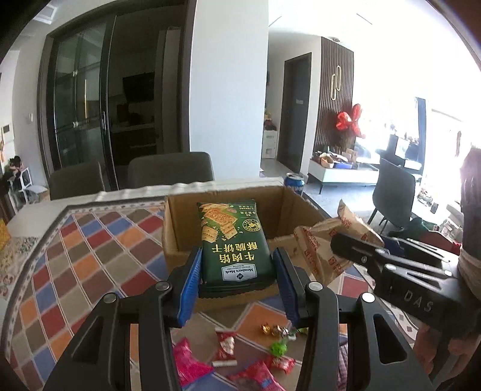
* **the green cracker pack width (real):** 43 mm
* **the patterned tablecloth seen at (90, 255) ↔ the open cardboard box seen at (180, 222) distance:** 276 mm
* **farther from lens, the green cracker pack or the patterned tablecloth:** the patterned tablecloth
